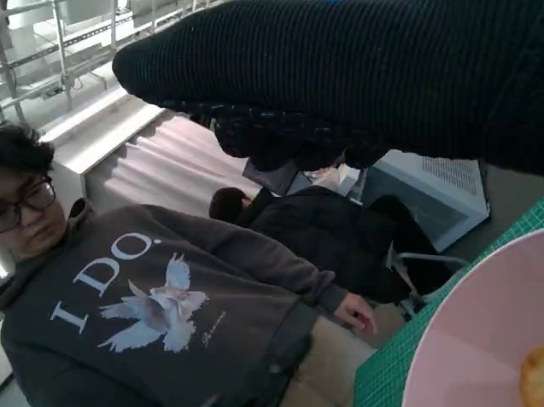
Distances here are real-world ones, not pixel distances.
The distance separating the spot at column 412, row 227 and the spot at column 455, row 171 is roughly 1.7 feet.
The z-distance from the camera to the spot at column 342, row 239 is 4.3 feet.
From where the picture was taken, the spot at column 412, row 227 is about 5.6 feet away.
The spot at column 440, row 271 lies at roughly 5.4 feet from the camera.
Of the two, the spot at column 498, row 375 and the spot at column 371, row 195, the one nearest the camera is the spot at column 498, row 375.
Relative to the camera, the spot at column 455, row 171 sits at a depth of 6.4 feet.
